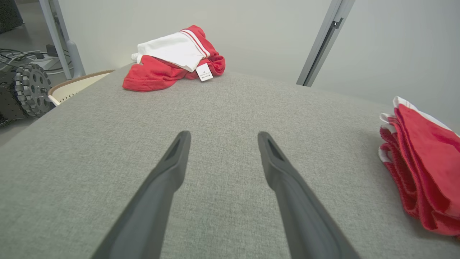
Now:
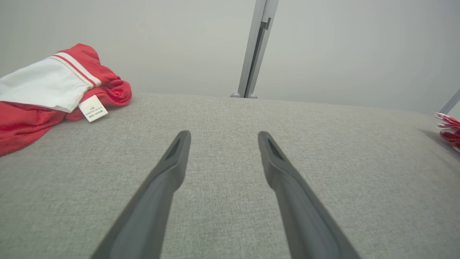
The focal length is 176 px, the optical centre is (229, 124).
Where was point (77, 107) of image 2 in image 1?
[195, 69]
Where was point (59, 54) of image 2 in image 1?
[185, 31]
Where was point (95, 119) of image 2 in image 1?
[205, 80]
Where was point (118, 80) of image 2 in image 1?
[219, 55]
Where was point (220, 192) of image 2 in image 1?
[297, 137]
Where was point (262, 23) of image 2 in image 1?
[333, 22]
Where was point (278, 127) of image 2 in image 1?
[340, 110]
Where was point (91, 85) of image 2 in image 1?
[204, 55]
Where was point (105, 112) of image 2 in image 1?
[211, 76]
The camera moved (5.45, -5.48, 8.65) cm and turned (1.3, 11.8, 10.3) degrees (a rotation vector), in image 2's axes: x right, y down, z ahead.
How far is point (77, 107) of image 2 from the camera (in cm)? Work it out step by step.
Match in image 1: (195, 69)
Lens distortion: too large to triangulate
Depth ~ 23.3 cm
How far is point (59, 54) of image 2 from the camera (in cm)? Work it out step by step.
Match in image 1: (185, 31)
Lens distortion: too large to triangulate
Depth ~ 23.5 cm
